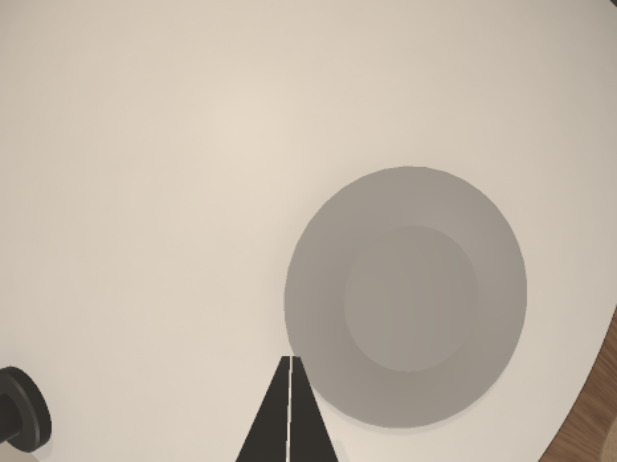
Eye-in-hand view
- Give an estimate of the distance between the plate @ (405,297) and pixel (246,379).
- 13.0 cm
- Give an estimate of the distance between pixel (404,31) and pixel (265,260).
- 24.8 cm
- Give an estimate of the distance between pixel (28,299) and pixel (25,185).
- 11.2 cm
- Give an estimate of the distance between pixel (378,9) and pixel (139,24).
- 24.2 cm
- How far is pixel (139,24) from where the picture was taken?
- 25.3 cm
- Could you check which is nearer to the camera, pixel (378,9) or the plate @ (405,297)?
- The plate @ (405,297)
